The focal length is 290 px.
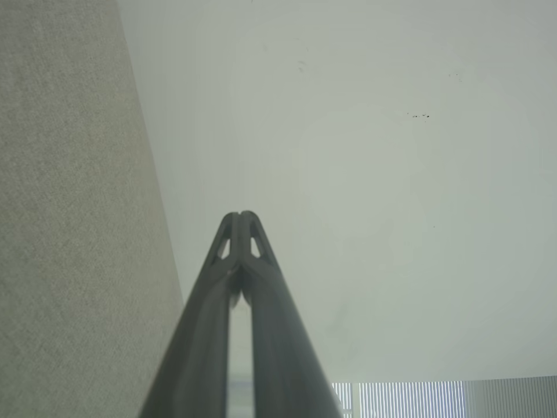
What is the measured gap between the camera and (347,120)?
1.899 feet

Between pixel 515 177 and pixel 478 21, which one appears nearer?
pixel 478 21

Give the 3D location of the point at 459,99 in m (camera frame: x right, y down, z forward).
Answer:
(0.340, -0.207, 0.549)

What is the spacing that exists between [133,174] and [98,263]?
0.108m

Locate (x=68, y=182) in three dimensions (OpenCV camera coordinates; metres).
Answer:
(-0.153, -0.019, 0.193)

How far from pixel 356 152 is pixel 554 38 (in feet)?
1.263

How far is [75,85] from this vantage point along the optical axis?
0.657 feet

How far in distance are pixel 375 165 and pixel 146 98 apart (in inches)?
19.57

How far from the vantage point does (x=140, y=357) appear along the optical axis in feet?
1.029

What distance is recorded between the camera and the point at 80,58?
20.6 cm

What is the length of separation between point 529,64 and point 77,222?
73.3cm

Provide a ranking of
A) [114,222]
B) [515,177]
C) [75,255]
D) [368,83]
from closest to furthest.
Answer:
[75,255], [114,222], [368,83], [515,177]

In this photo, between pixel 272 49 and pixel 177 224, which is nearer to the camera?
pixel 272 49

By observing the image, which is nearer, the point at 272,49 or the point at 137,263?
the point at 137,263

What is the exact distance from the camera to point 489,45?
1.646 ft

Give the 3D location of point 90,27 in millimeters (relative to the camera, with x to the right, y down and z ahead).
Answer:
(-159, -154, 218)

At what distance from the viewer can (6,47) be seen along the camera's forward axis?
13.9 centimetres

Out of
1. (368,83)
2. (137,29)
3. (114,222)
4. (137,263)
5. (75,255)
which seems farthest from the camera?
(368,83)

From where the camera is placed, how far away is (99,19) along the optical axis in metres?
0.233

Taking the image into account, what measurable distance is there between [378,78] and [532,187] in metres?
0.424

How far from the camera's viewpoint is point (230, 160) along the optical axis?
2.015ft

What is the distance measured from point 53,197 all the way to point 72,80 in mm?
91

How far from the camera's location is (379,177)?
2.141 feet
